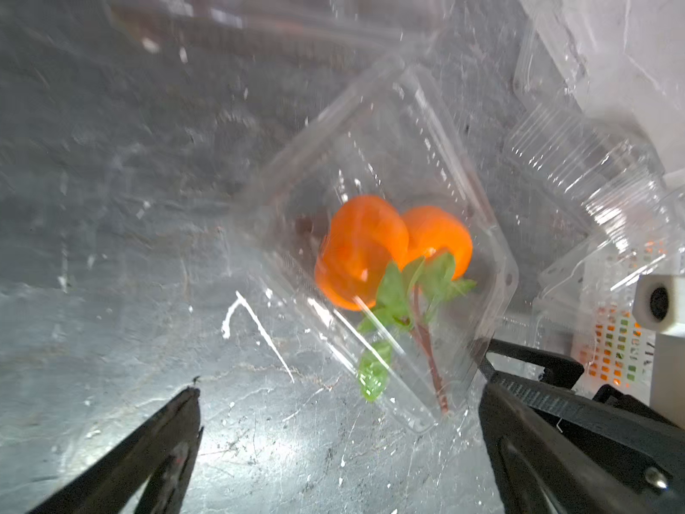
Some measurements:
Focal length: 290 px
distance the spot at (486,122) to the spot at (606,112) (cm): 31.5
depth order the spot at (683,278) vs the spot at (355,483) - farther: spot at (355,483)
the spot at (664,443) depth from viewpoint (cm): 12.0
